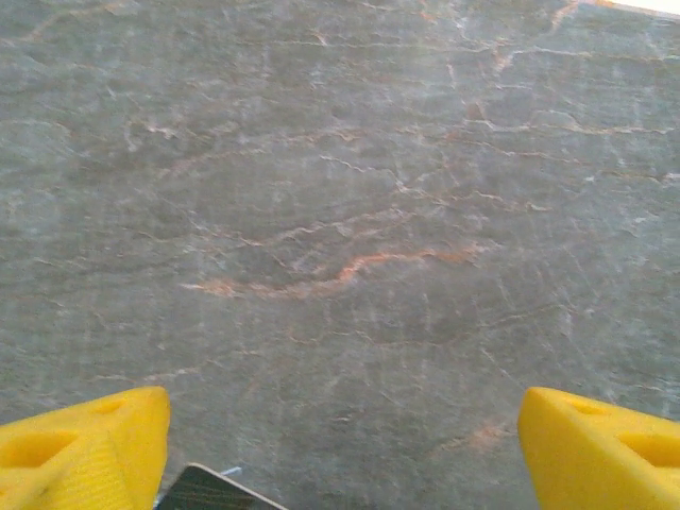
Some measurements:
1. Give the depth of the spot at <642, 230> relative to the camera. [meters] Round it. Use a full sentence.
Looking through the camera, the spot at <642, 230> is about 0.25 m away.
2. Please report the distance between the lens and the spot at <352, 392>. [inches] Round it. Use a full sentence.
Relative to the camera, the spot at <352, 392> sits at a depth of 9 in.
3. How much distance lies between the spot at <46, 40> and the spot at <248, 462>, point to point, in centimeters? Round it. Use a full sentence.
A straight line from the spot at <46, 40> to the spot at <248, 462> would be 35 cm long.
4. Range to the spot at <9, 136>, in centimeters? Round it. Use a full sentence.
The z-distance from the camera to the spot at <9, 136> is 29 cm.
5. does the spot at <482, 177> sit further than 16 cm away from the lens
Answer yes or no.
yes
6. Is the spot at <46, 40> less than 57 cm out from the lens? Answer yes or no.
yes
